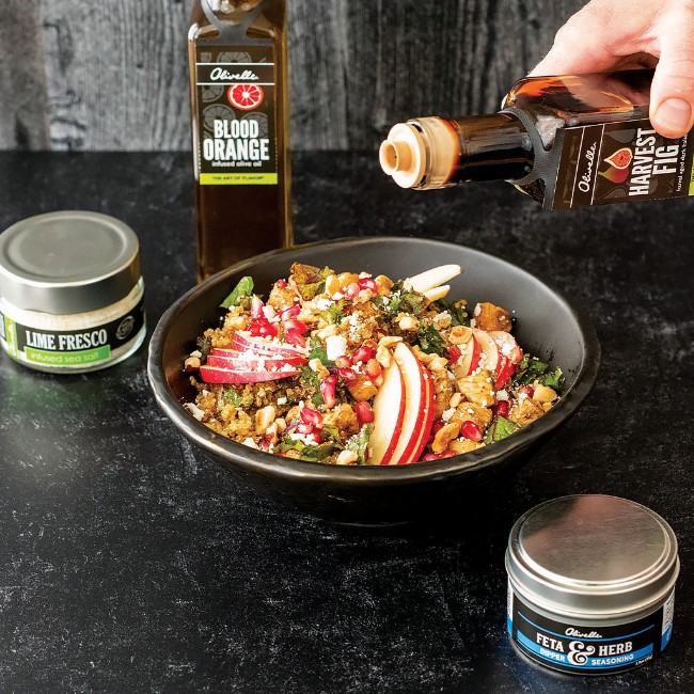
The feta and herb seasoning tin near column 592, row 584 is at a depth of 70.8cm.
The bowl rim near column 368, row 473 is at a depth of 73.1cm.
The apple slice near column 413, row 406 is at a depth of 79.4cm.
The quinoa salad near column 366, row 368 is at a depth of 80.8cm.
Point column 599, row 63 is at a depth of 90.3cm.
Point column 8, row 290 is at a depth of 90.8cm.
